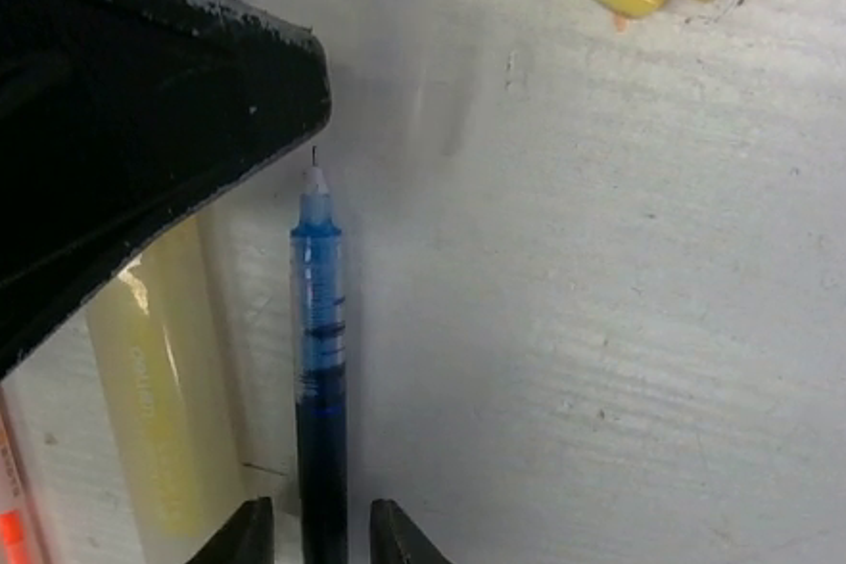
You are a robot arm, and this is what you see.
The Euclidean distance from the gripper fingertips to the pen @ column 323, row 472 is 5 mm.
